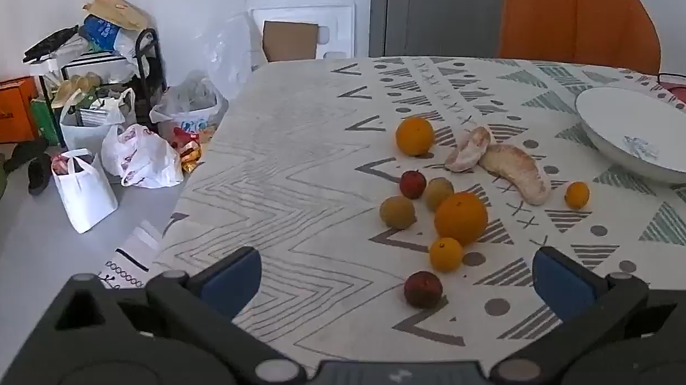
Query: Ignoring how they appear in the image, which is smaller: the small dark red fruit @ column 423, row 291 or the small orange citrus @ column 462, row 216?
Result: small dark red fruit
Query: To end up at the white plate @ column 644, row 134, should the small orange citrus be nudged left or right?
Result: right
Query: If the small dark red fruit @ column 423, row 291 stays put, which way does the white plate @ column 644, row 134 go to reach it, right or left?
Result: left
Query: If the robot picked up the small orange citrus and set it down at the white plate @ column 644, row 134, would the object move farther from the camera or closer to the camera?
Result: farther
